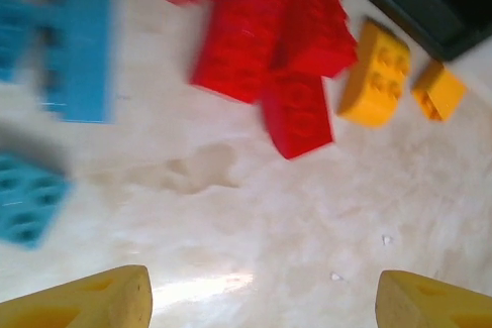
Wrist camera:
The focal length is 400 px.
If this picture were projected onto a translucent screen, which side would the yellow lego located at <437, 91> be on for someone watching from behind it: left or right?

Left

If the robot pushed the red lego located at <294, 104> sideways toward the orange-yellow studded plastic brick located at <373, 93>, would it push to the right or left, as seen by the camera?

Right

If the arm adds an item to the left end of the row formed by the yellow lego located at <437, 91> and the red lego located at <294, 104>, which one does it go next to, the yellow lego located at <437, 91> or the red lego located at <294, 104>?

The red lego

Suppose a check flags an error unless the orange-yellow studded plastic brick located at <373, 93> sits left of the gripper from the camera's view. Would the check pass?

No

